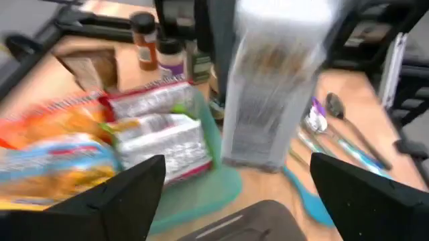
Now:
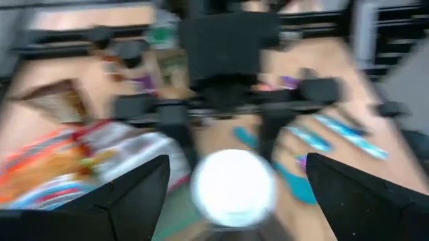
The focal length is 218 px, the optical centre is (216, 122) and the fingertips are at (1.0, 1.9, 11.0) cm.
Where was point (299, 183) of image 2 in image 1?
[315, 202]
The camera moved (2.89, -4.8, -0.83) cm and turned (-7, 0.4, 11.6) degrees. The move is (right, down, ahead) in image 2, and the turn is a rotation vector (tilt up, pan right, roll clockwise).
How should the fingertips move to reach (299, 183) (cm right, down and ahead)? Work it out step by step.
Same point in image 1: (315, 202)
Lens distortion: small
Without the rotation = (315, 202) rotated by (7, -0.4, -11.6) degrees = (321, 153)
Shift in y = 153 - 183 = -30 px
Pixels from centre = 153 - 122 = 31 px
Depth = (focal length · move down - pixels from centre · move ahead) / shift = (218 · (-4.8) - 31 · (-0.83)) / (-30) = (-1046.4 - (-25.73)) / (-30) = -1020.67 / (-30) = 34.0 cm
Right of the camera ≈ 13.1 cm
Down from the camera ≈ 9.5 cm
From the fingertips = (right, down, depth) - fingertips = (13.1, 9.5, 34.0) - (1.0, 1.9, 11.0) = (12.1, 7.6, 23.0) cm
Between the fingers? no
